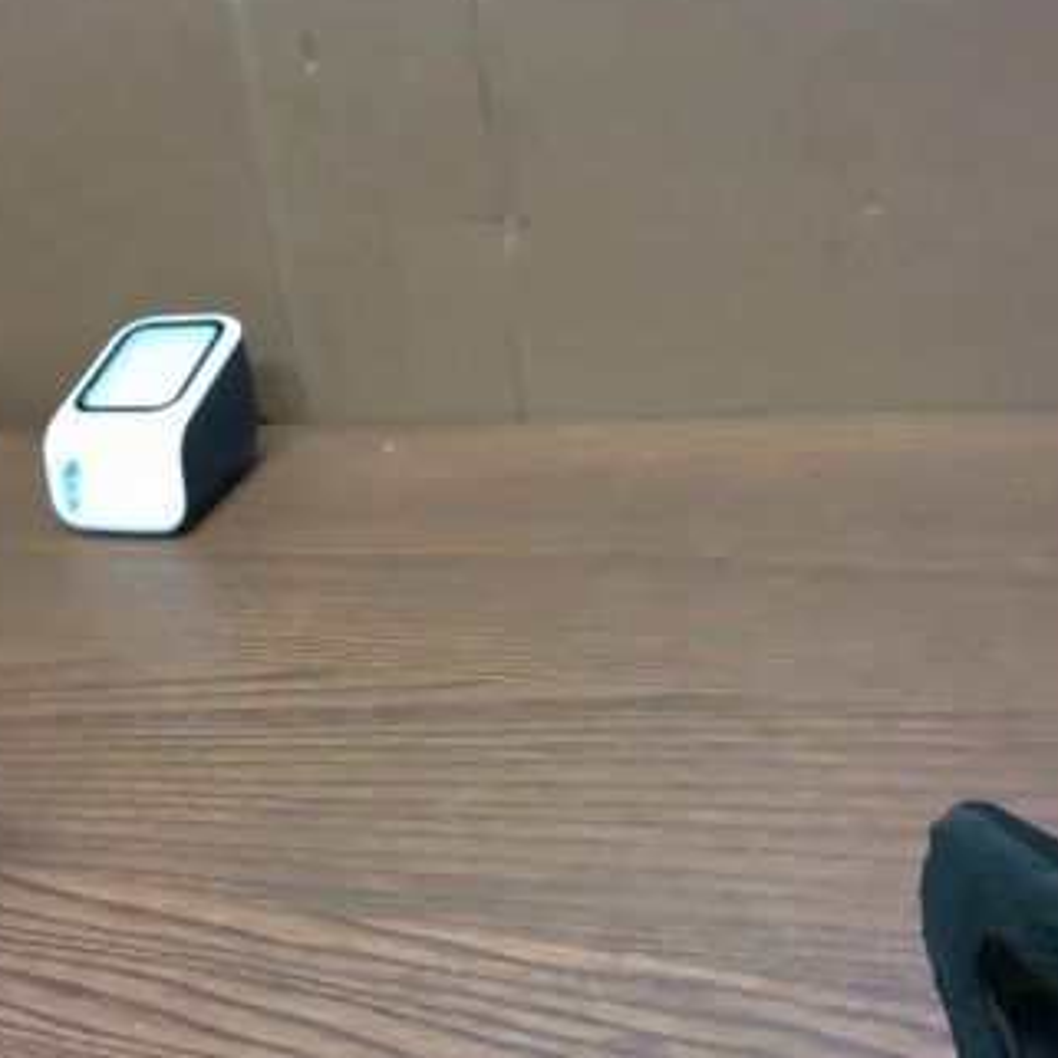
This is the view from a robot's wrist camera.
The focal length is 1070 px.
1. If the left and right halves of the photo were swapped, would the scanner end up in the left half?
no
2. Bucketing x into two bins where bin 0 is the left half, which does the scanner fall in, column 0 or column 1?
column 0
